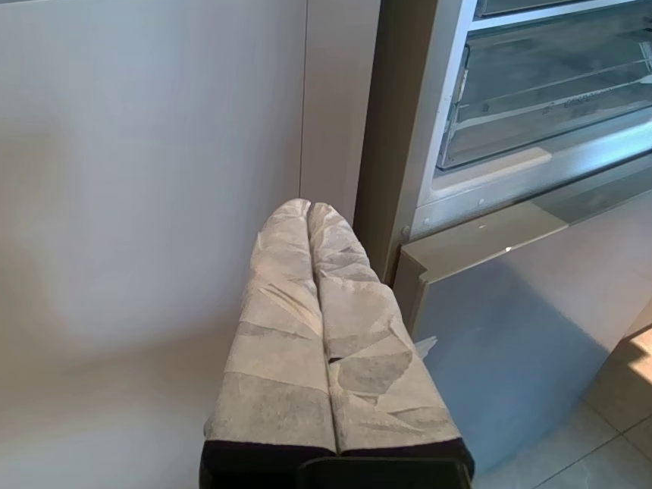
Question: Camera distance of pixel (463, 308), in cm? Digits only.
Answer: 58.4

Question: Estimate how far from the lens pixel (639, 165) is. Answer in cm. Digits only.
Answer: 71.9

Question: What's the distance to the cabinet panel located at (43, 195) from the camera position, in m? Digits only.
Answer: 0.319

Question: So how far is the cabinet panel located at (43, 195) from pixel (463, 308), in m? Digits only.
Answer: 0.451

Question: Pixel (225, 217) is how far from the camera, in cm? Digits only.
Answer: 42.2

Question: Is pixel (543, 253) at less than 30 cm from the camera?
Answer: No

